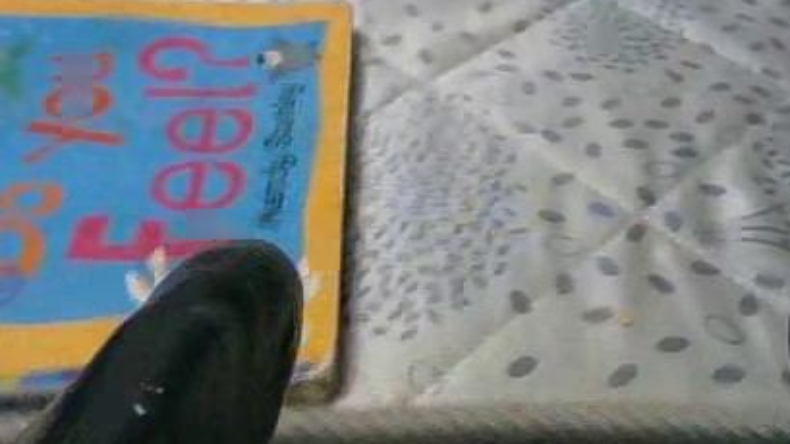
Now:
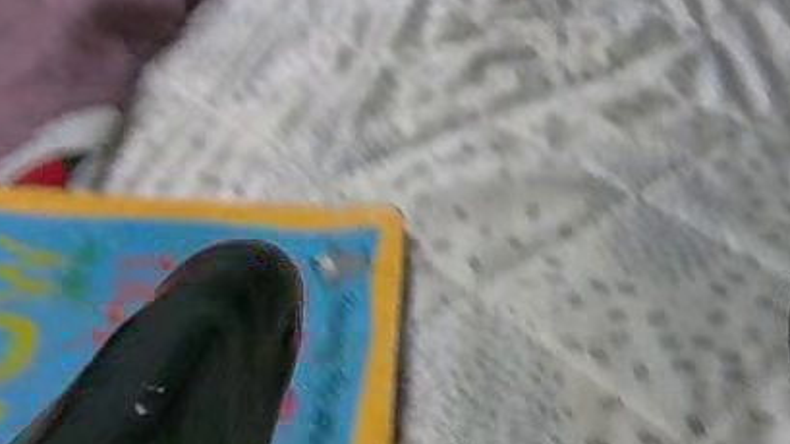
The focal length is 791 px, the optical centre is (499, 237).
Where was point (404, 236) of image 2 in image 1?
[353, 33]
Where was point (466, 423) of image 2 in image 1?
[419, 200]
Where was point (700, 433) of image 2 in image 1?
[650, 203]
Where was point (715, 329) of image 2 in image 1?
[669, 111]
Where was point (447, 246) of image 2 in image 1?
[397, 41]
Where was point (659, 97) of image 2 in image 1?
out of view
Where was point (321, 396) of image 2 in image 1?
[271, 177]
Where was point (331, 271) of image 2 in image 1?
[278, 65]
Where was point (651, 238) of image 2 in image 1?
[608, 30]
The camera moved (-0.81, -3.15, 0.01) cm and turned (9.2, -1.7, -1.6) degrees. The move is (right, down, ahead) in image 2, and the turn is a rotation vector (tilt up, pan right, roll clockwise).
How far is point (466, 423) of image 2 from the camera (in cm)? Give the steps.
In image 1: (419, 200)
Lens distortion: small
Corrected for the turn = (419, 200) rotated by (-9.2, 1.7, 1.6) degrees = (442, 325)
Parallax in y = 325 - 423 = -98 px
Pixels from centre = 325 - 237 = 88 px
Depth = (focal length * move down - pixels from centre * move ahead) / parallax = (791 * (-3.15) - 88 * 0.01) / (-98) = (-2491.65 - 0.88) / (-98) = -2492.53 / (-98) = 25.4 cm
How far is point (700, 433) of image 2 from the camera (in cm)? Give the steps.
In image 1: (650, 203)
Lens distortion: small
Corrected for the turn = (650, 203) rotated by (-9.2, 1.7, 1.6) degrees = (675, 335)
Parallax in y = 335 - 433 = -98 px
Pixels from centre = 335 - 237 = 98 px
Depth = (focal length * move down - pixels from centre * move ahead) / parallax = (791 * (-3.15) - 98 * 0.01) / (-98) = (-2491.65 - 0.98) / (-98) = -2492.63 / (-98) = 25.4 cm
